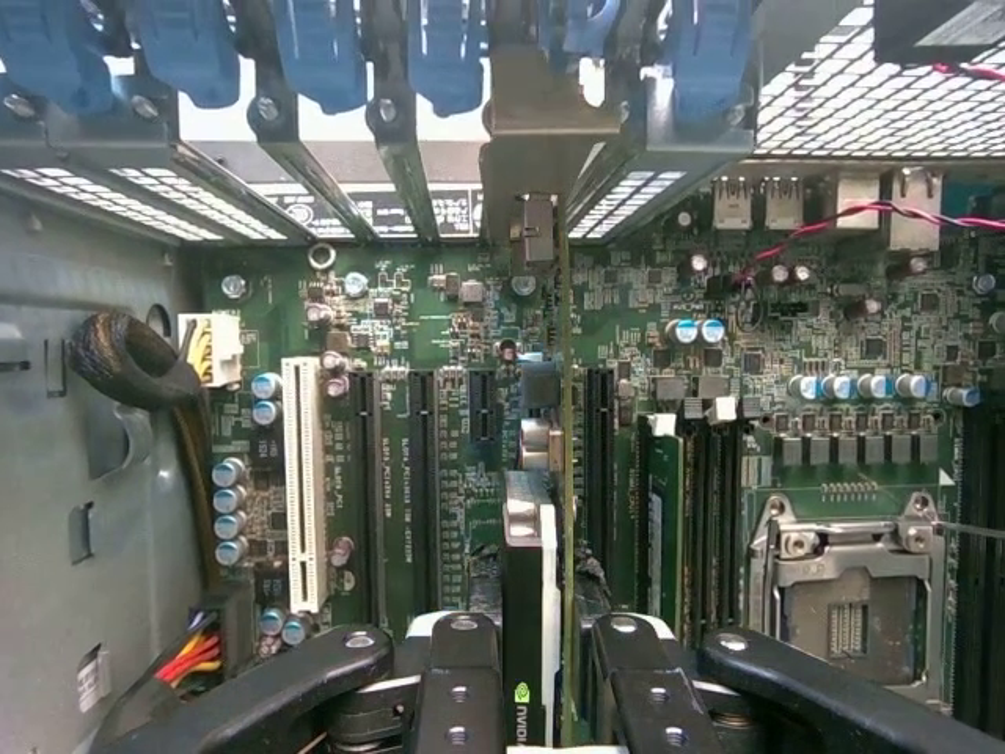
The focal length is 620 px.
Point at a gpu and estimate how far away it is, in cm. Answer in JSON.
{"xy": [531, 581], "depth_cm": 12.2}
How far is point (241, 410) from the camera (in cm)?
21.5
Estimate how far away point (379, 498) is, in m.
0.22
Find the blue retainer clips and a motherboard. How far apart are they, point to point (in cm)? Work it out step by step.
Blue retainer clips: at (322, 55), depth ≈ 9.3 cm
Motherboard: at (393, 314), depth ≈ 21.6 cm
Gap in the image plane ≈ 2.8 cm
Depth gap = 21.6 - 9.3 = 12.3 cm
Total distance = sqrt(gap in the image plane^2 + depth gap^2) = sqrt(2.8^2 + 12.3^2) = 12.6 cm
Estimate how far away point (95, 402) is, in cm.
16.3
